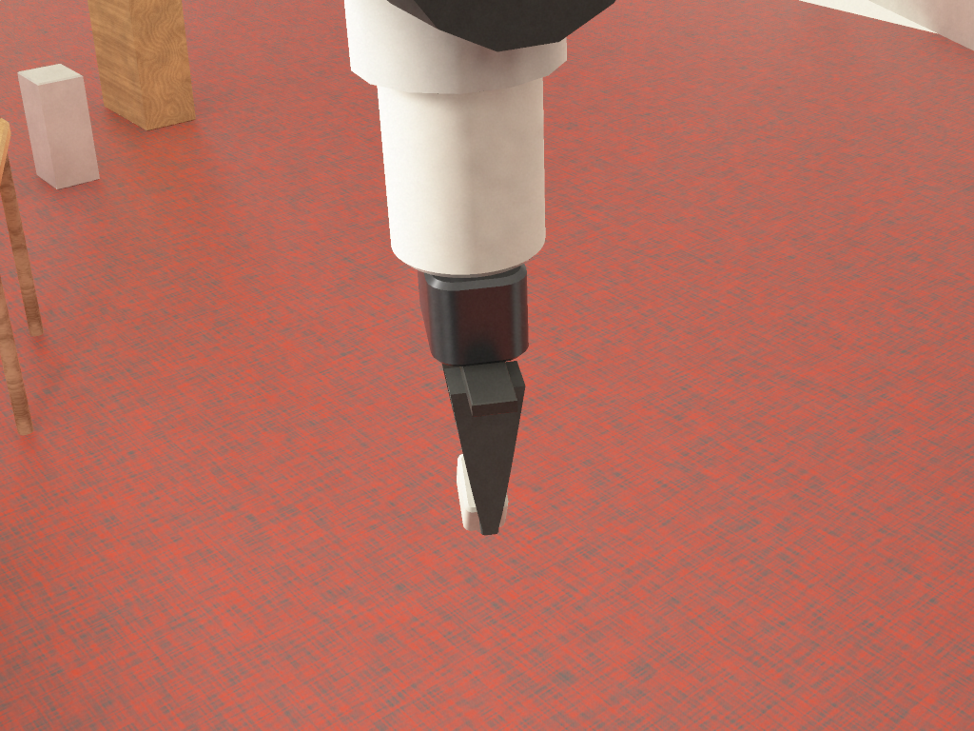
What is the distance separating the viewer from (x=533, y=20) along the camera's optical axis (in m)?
0.40

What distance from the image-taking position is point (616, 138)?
3.58m

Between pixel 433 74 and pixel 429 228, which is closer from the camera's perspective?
pixel 433 74

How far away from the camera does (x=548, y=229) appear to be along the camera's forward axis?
3022 mm

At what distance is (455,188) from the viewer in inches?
17.87

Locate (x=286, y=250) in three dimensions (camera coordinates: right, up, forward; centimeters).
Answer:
(-47.1, 27.0, 291.4)

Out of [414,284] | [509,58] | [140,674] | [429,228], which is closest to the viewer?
[509,58]

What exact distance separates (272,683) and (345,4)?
1.41 meters

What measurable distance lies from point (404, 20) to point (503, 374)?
143mm

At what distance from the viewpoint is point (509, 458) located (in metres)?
0.52

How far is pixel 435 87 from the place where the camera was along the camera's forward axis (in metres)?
0.43

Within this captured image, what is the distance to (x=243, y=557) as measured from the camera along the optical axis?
6.365 ft

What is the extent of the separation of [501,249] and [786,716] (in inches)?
53.21

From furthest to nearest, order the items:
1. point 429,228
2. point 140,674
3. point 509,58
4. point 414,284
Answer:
point 414,284 → point 140,674 → point 429,228 → point 509,58

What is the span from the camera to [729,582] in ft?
6.21

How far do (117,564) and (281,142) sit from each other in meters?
1.88

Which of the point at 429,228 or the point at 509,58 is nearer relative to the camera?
the point at 509,58

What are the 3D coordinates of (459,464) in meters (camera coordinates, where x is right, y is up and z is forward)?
(-0.012, -0.045, 0.555)

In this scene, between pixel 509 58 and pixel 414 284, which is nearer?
pixel 509 58

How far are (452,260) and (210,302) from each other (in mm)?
2296

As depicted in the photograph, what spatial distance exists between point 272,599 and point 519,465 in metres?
0.52

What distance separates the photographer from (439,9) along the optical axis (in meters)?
0.39

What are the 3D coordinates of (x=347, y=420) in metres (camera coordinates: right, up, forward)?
(-0.257, -0.101, 2.282)
